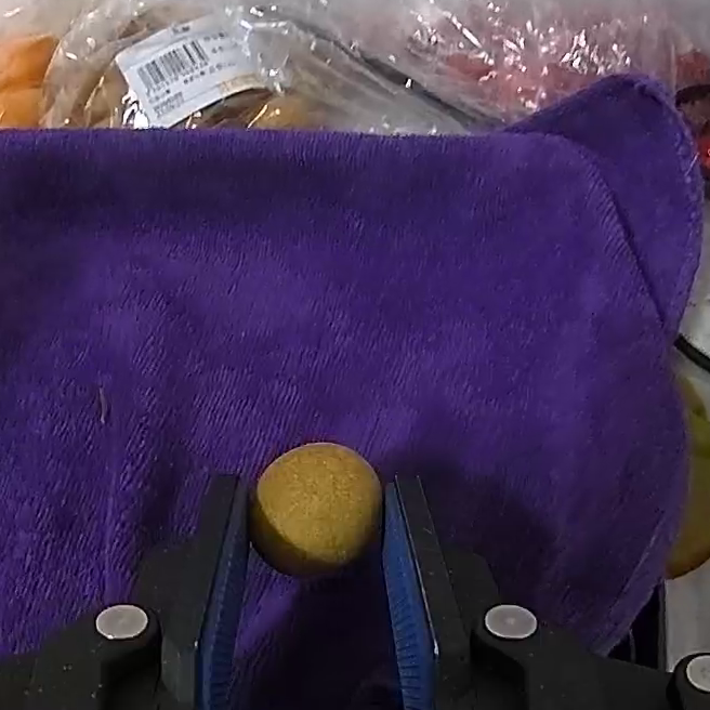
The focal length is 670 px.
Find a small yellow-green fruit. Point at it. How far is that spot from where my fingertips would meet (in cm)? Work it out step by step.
Where the fingertips would meet: at (319, 510), depth ≈ 12.9 cm
Small yellow-green fruit: at (316, 496), depth ≈ 11.5 cm
Ahead = object depth - fingertip depth = 11.5 - 12.9 = -1.4 cm
Right of the fingertips ≈ -0.1 cm
Down from the fingertips ≈ -0.6 cm
Total distance = √(ahead² + right² + down²) = √((-1.4)² + (-0.1)² + (-0.6)²) = 1.5 cm
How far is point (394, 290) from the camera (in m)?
0.176
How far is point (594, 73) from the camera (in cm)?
17.9
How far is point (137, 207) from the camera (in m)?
0.193
